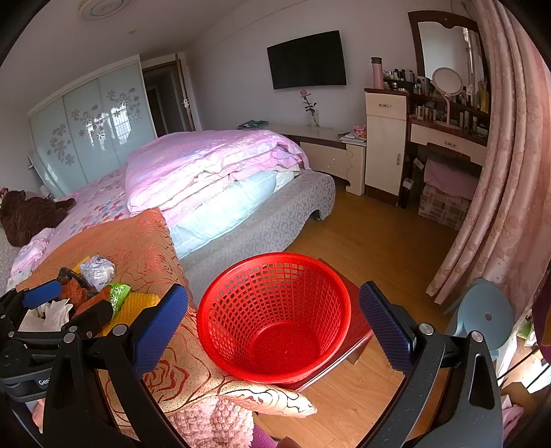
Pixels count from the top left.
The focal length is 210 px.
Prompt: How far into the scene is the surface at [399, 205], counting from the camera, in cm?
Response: 129.4 centimetres

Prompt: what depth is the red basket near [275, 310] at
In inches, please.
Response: 15.7 inches

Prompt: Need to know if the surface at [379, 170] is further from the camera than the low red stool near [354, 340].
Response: Yes

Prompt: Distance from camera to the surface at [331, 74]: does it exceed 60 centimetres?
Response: Yes

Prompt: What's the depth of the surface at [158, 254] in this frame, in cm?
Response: 31.1 centimetres

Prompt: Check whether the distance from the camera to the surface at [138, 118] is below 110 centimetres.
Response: No

